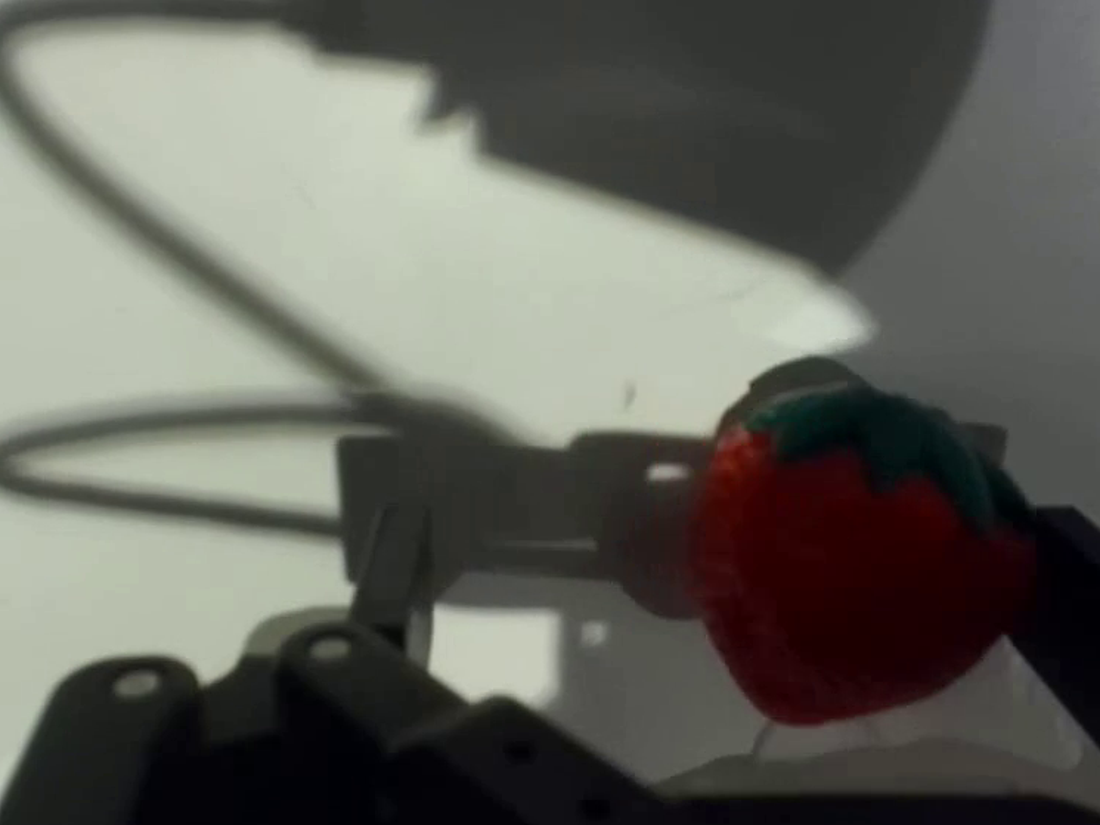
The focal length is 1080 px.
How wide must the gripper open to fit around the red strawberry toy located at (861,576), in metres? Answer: 0.046 metres
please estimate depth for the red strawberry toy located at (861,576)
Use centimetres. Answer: 14.0 centimetres
